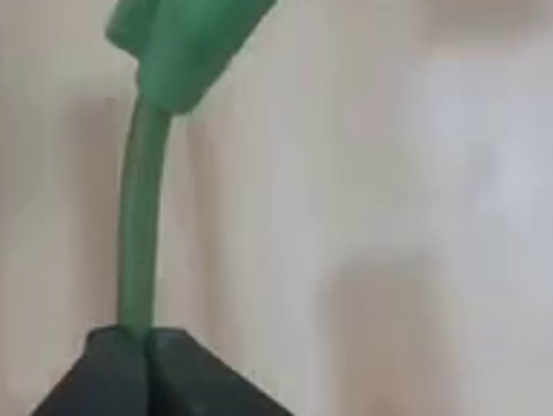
Please give distance of the point at column 67, row 291 from the point at column 399, row 308.
(A) 0.47 m (B) 0.12 m (C) 0.95 m (D) 0.24 m
Answer:
B
What distance separates the point at column 224, row 357 from the camera?
(A) 0.34 m (B) 0.16 m (C) 0.24 m (D) 0.11 m
Answer:
A
If I'm looking through this camera, how far away is the point at column 67, row 291?
(A) 0.13 m (B) 0.08 m (C) 0.21 m (D) 0.33 m
Answer:
D
camera to the point at column 118, row 147 distance pls
(A) 0.34 m (B) 0.17 m
Answer:
A
Can you measure the point at column 118, row 147 to the point at column 224, row 357?
(A) 0.03 m (B) 0.04 m (C) 0.08 m (D) 0.06 m
Answer:
C
How much distance separates the camera from the point at column 38, row 251?
(A) 0.57 m (B) 0.33 m (C) 0.20 m (D) 0.11 m
Answer:
B
How far is the point at column 267, row 348 away from the point at column 333, row 245?
(A) 0.09 m (B) 0.02 m (C) 0.04 m (D) 0.01 m
Answer:
C
Has the point at column 333, row 245 got more than 0.2 m of space between it and the camera?
(A) No (B) Yes
Answer:
B
